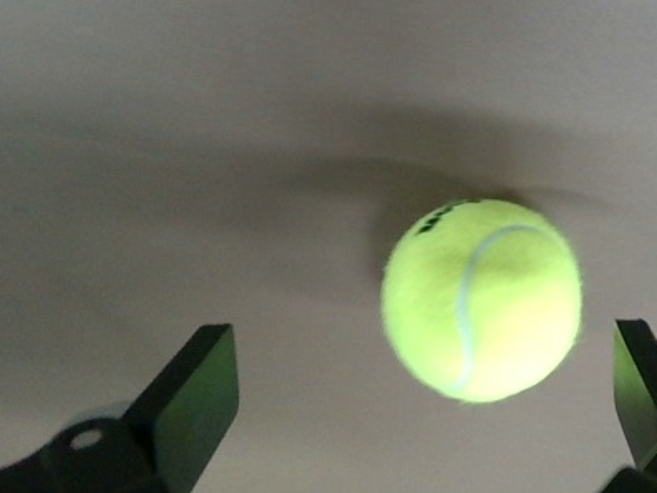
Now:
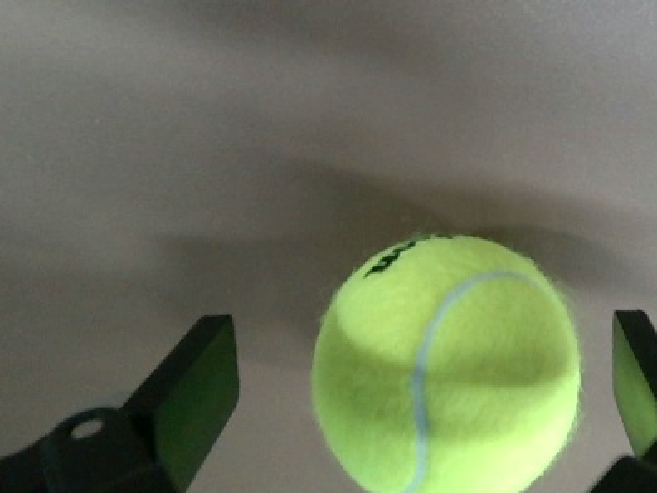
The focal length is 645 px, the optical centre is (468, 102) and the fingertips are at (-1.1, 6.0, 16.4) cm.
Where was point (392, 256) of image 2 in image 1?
[435, 219]
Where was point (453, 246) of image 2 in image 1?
[481, 208]
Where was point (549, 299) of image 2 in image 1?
[557, 243]
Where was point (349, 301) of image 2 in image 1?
[405, 255]
